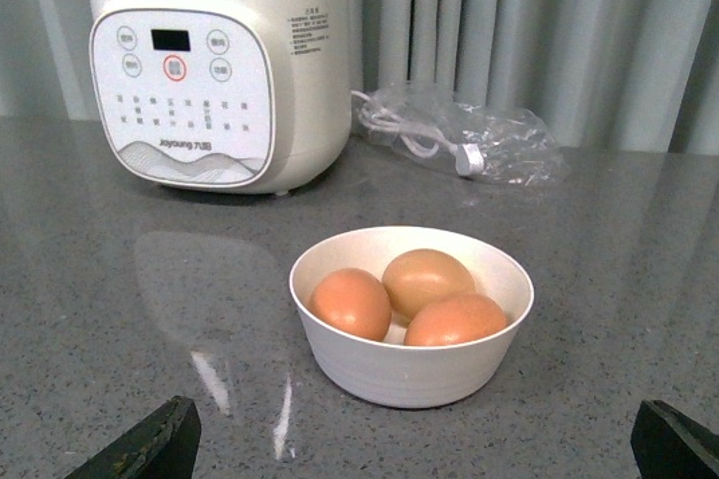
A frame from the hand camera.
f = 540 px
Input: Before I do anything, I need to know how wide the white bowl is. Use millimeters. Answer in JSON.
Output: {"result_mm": 106}
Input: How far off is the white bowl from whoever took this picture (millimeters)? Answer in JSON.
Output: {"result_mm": 228}
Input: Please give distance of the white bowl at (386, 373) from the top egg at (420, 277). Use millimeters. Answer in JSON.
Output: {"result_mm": 70}
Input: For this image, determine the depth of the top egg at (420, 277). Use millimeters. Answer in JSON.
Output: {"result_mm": 279}
